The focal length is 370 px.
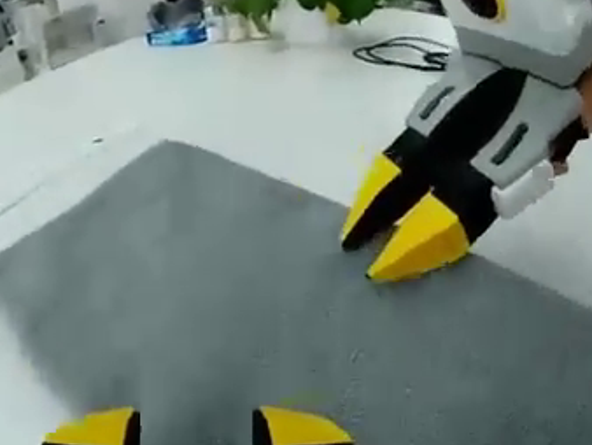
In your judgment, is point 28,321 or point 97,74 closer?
point 28,321

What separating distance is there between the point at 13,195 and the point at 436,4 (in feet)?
24.26

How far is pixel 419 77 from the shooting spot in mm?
549

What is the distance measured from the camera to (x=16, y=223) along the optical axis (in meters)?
0.25

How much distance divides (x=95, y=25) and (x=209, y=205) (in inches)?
111.09

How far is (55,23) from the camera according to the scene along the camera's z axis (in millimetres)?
1965

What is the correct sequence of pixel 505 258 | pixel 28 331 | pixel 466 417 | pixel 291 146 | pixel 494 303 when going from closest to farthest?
pixel 466 417 → pixel 28 331 → pixel 494 303 → pixel 505 258 → pixel 291 146

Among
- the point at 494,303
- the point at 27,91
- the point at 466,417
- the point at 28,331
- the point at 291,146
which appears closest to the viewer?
the point at 466,417

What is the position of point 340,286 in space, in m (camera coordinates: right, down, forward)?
(0.026, 0.035, 0.206)

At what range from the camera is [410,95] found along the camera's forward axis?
0.47 metres

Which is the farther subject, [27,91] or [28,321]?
[27,91]

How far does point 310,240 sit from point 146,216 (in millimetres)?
119

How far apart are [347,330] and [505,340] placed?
0.09 m

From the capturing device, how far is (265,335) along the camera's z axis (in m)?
0.18

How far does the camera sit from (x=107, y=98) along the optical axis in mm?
495

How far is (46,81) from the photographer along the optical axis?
677 mm

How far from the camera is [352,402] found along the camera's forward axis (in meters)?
0.15

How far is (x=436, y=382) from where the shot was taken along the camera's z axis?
0.16m

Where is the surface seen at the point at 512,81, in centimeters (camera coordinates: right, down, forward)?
(12.2, -7.6, 16.8)

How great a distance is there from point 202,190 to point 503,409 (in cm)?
25.0

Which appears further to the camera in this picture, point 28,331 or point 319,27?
point 319,27

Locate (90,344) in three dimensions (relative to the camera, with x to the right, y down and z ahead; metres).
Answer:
(-0.105, 0.064, 0.165)

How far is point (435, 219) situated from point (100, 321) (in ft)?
0.59
